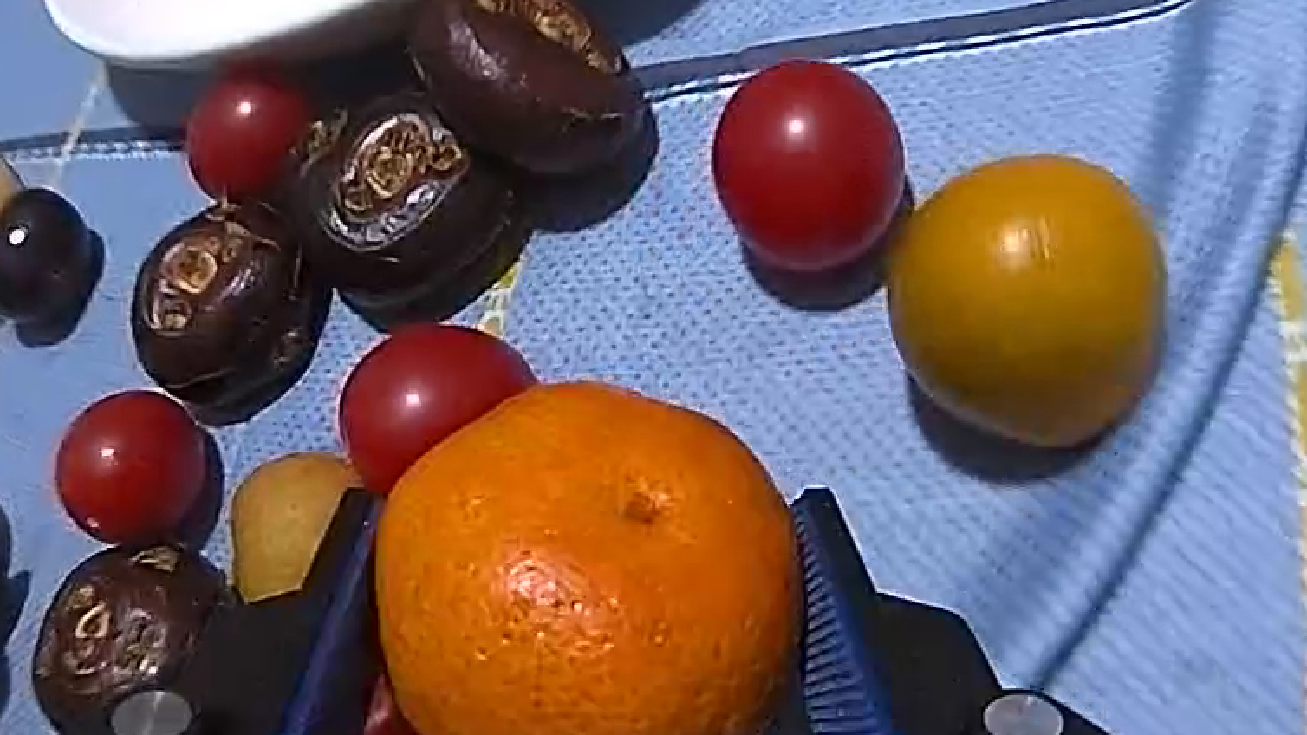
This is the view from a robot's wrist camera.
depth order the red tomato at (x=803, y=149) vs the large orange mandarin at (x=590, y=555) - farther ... the red tomato
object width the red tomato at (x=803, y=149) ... 2.8 centimetres
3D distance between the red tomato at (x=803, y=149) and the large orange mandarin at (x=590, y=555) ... 7.6 centimetres
